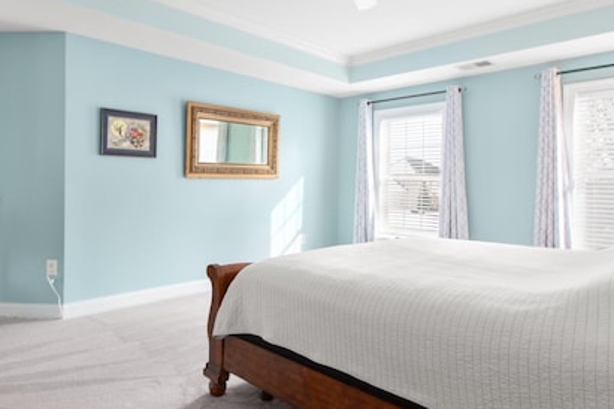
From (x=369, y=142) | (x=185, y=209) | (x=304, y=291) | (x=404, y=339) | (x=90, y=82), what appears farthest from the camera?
(x=369, y=142)

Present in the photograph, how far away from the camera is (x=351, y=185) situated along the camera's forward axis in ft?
18.5

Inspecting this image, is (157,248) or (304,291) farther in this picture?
(157,248)

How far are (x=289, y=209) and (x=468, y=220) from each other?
1960 millimetres

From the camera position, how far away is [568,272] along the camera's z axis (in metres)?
2.00

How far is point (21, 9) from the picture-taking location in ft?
8.88

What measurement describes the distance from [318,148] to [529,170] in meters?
2.35

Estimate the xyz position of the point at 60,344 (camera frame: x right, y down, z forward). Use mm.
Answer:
(-1645, 927, 2707)

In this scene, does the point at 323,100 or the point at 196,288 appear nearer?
the point at 196,288

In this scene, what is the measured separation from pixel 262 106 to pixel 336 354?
140 inches

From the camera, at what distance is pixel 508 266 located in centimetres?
215

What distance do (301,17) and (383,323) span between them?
9.74 ft

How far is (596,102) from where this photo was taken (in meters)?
3.95

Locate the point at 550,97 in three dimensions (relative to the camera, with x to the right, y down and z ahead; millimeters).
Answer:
(2147, -963, 4020)

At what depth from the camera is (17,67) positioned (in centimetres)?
313

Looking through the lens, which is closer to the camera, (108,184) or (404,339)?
(404,339)

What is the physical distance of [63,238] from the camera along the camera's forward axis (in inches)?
126

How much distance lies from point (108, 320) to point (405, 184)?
11.8 feet

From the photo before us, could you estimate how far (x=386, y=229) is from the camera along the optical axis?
545 cm

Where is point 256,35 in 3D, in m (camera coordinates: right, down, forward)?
(-0.49, -1.59, 3.91)

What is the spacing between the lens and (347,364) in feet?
5.30

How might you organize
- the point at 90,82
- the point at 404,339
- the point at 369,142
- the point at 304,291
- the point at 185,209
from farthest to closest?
the point at 369,142 > the point at 185,209 > the point at 90,82 > the point at 304,291 > the point at 404,339

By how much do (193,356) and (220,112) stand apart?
8.07 ft
